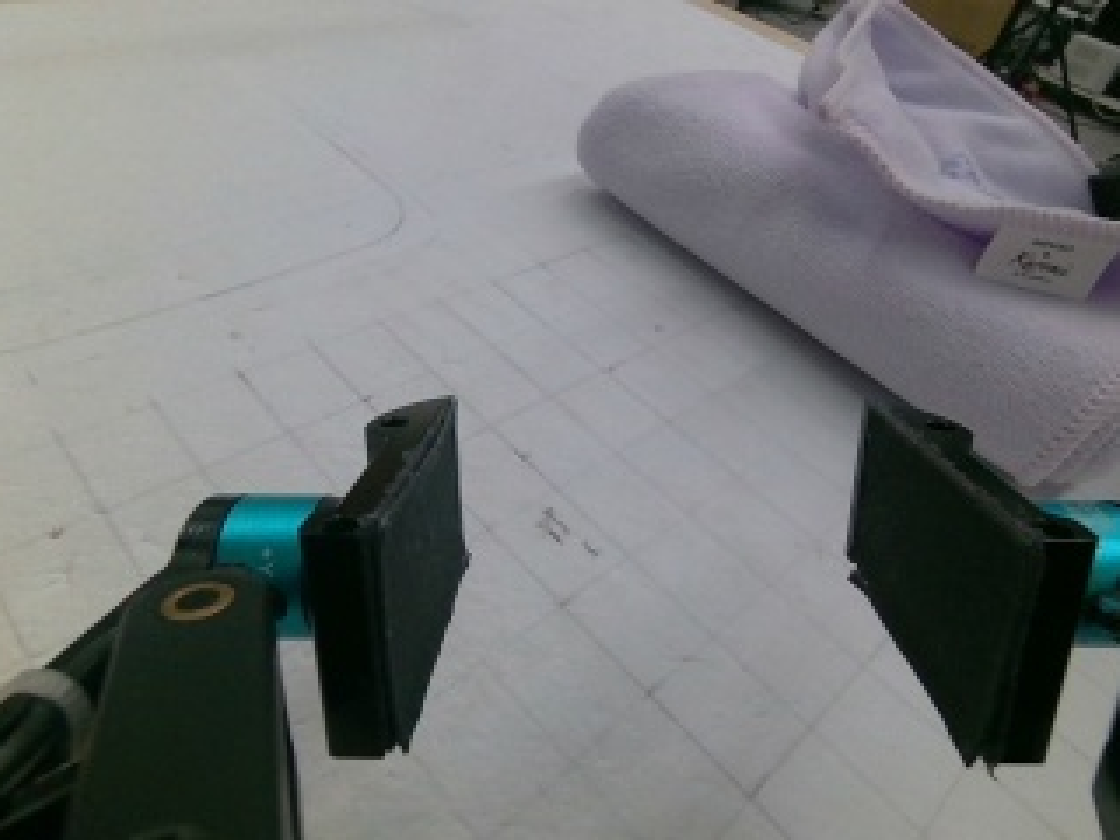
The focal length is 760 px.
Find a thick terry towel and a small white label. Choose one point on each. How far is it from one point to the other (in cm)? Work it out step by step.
Thick terry towel: at (838, 190), depth ≈ 22.0 cm
Small white label: at (1051, 264), depth ≈ 19.2 cm
Offset in the image plane ≈ 5.3 cm
Depth offset = 22.0 - 19.2 = 2.8 cm
Straight-line distance = √(offset in the image plane² + depth offset²) = √(5.3² + 2.8²) = 6.0 cm
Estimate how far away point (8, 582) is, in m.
0.134
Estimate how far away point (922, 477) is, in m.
0.086
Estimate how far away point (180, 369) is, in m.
0.179
